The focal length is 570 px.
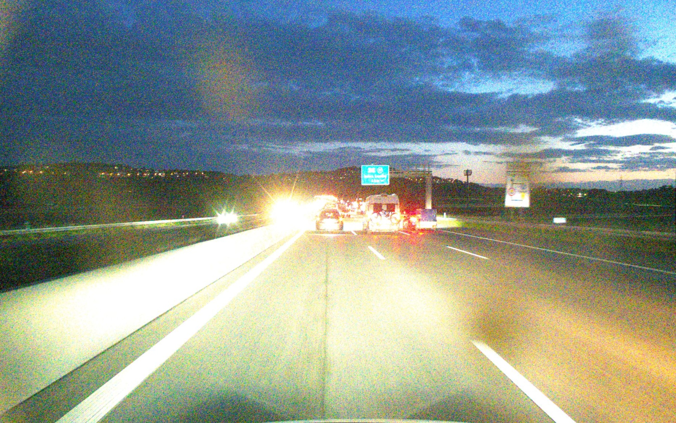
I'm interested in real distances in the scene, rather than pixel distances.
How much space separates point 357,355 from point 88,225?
52985 millimetres

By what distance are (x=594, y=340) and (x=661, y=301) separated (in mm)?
3975

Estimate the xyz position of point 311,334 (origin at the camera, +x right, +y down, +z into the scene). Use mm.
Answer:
(-404, 1497, 7063)

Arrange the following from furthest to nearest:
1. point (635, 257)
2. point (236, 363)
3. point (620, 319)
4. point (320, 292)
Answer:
point (635, 257) > point (320, 292) > point (620, 319) > point (236, 363)

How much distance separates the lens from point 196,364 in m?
5.76

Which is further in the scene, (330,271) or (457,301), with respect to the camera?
(330,271)

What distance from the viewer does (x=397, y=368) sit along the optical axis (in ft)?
18.6

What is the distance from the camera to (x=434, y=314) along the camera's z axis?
8.57 m

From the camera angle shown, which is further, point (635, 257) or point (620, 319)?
point (635, 257)

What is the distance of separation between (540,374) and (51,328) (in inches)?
181

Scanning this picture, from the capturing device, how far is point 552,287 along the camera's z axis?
1176 centimetres

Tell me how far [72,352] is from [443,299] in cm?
645

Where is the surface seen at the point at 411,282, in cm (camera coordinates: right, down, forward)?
(148, 155, 1246)

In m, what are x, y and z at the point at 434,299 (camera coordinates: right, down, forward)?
(1.62, 1.54, 10.12)

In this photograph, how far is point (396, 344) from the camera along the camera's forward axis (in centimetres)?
665

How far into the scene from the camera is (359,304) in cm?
943

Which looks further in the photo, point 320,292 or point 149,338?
point 320,292

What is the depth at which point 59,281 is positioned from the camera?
674 centimetres

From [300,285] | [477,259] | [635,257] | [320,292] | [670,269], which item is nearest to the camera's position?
[320,292]

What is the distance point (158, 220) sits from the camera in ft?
257

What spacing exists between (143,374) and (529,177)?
149 feet

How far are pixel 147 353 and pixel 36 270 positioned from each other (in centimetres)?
254

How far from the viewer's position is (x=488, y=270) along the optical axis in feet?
49.2
